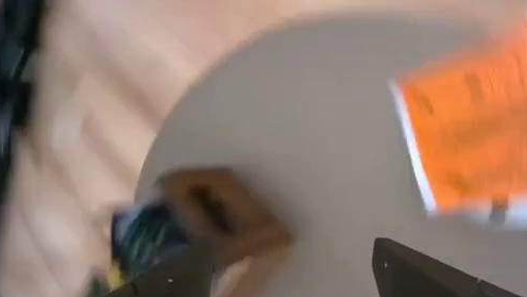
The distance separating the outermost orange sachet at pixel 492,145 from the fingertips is 4.0 in.
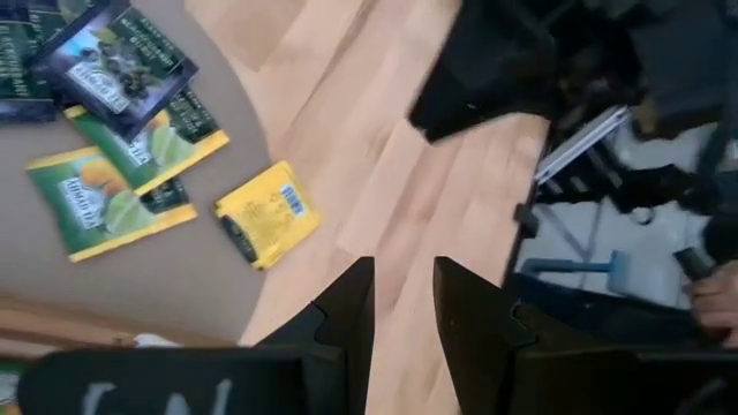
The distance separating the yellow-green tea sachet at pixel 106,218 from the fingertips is 8.6 in.
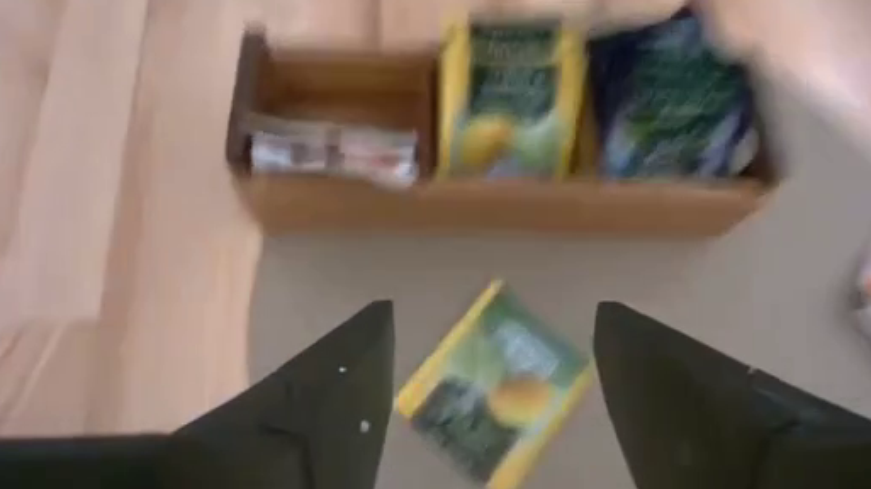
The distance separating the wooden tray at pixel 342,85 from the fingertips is 8.0 in.
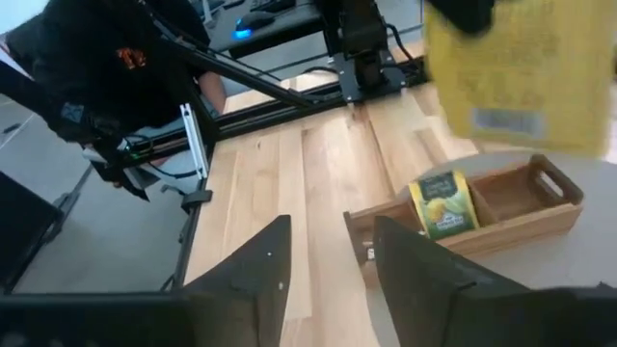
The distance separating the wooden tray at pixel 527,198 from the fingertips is 15.1 in.
